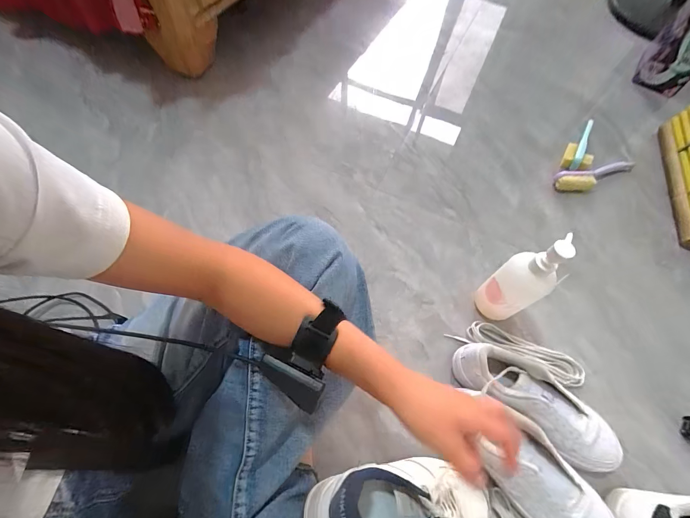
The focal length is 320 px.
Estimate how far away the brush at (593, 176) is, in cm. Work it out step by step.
Opposite edges: (553, 181), (631, 169)
Real span parallel to the image plane ≈ 18.7 cm
Span in the image = √((631 - 553)² + (181 - 169)²) = 79 px
Distance from the camera = focal length · real span / span in the image = 320 · 18.7 / 79 = 75.7 cm
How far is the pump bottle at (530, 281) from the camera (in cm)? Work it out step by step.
Opposite edges: (476, 307), (575, 248)
Real span parallel to the image plane ≈ 18.4 cm
Span in the image = √((575 - 476)² + (307 - 248)²) = 115 px
Distance from the camera = focal length · real span / span in the image = 320 · 18.4 / 115 = 51.2 cm
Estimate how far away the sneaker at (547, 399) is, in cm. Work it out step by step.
Opposite edges: (459, 347), (621, 463)
Real span parallel to the image plane ≈ 30.2 cm
Span in the image = √((621 - 459)² + (463 - 347)²) = 199 px
Distance from the camera = focal length · real span / span in the image = 320 · 30.2 / 199 = 48.6 cm
